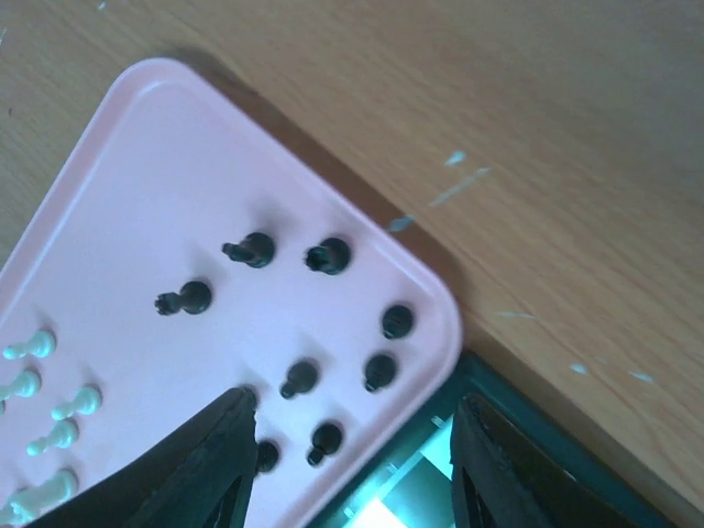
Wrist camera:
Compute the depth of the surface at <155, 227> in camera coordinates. 23.3 cm
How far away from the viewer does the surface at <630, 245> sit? 17.7 cm
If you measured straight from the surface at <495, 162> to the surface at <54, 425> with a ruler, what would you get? 29.2 cm
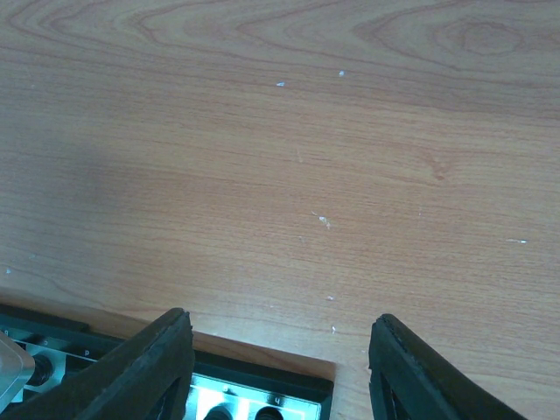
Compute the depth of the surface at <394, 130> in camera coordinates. 19.1 cm
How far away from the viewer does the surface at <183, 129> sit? 21.5 cm
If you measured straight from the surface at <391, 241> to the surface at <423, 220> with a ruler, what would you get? 2.1 cm
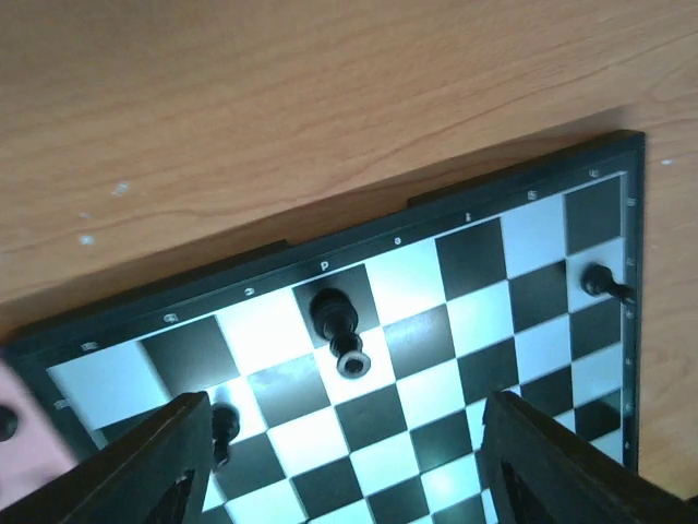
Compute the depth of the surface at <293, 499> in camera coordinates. 21.0 cm
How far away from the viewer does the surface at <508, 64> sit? 18.0 cm
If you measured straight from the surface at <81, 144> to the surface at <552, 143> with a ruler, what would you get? 19.7 cm
